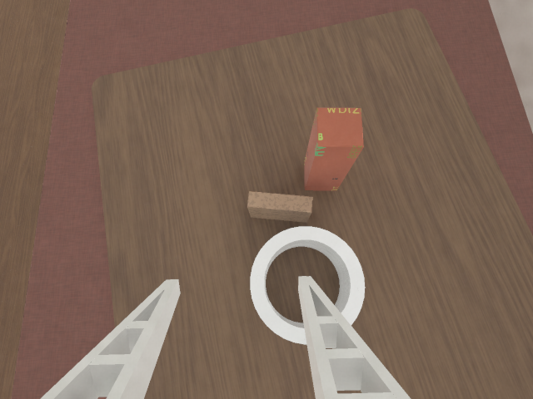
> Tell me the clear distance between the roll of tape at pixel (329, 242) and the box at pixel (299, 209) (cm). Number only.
1.4
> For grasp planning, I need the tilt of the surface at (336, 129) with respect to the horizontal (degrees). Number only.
0
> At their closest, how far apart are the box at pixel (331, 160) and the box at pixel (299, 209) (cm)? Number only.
2.1
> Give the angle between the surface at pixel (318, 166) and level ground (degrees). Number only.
90
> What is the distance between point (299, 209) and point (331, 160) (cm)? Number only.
5.7
